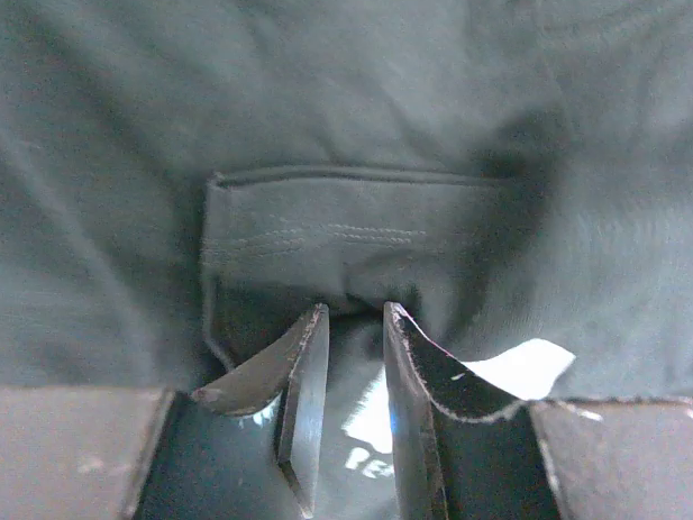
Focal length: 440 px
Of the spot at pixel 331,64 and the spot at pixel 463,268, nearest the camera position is the spot at pixel 331,64.
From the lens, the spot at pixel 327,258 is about 14.4 cm away.
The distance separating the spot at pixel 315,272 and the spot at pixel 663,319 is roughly 15.5 cm.
